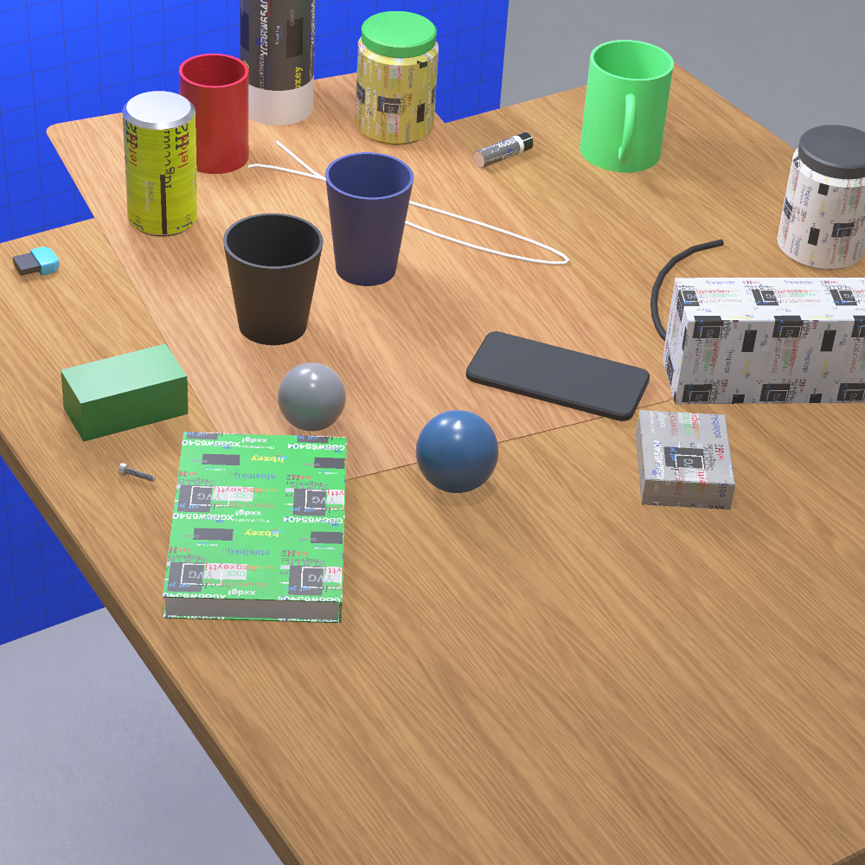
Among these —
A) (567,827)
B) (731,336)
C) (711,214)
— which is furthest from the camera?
(711,214)

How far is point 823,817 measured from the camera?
138.0 cm

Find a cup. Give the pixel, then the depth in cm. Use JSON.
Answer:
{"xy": [272, 290], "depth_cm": 171.8}

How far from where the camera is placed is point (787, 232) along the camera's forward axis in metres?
1.90

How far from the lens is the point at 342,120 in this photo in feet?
6.81

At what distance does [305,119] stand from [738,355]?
0.59m

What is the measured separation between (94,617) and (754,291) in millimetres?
1275

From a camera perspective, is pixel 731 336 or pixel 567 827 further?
pixel 731 336

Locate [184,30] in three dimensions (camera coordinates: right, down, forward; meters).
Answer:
(-0.278, -0.450, 2.253)

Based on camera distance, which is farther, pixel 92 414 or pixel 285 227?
pixel 285 227

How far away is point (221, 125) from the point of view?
1948 millimetres

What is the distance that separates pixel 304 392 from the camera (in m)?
1.64

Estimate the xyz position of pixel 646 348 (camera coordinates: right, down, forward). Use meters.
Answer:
(0.191, -0.075, 1.795)

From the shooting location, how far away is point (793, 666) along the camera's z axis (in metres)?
1.49

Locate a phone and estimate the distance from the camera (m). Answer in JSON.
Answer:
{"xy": [558, 375], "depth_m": 1.741}

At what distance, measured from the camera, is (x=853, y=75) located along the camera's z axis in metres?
3.99

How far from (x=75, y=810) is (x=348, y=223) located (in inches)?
38.39

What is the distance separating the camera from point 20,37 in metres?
2.15

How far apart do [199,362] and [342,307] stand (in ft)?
0.49
